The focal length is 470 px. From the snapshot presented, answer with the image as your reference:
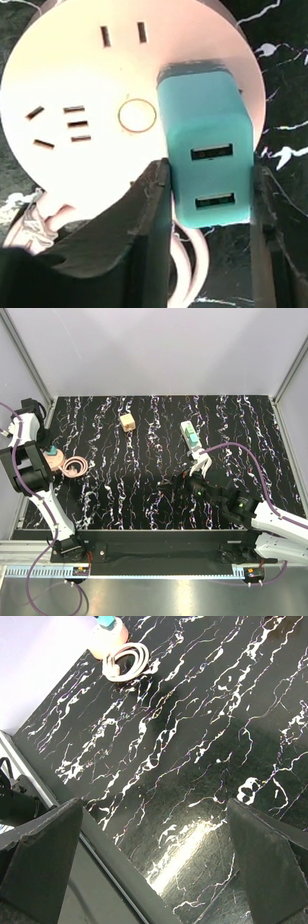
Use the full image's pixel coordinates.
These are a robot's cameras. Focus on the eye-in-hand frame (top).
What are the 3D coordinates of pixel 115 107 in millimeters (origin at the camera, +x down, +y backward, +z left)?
(-18, -180, 14)

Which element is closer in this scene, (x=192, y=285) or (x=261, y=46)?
(x=261, y=46)

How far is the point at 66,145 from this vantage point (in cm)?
18.9

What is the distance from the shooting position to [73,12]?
16.2cm

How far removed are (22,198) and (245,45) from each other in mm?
132

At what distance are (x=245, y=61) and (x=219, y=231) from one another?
4.32 inches

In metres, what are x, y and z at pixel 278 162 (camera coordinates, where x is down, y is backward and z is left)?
(0.005, -0.230, -0.062)

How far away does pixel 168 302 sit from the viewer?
10.57 inches

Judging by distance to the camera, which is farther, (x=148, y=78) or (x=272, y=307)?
(x=148, y=78)

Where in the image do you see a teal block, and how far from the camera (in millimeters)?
[206,140], 140 millimeters

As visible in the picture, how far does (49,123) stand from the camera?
0.604 ft

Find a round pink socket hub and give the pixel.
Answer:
[72,82]

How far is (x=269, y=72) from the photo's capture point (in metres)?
0.204

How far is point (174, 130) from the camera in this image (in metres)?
0.139

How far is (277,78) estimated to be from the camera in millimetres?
206

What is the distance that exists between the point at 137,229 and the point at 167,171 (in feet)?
0.151

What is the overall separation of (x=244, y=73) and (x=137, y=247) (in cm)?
10.8

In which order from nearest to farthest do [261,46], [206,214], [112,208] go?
[112,208], [206,214], [261,46]

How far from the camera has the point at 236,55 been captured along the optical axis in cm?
17.1
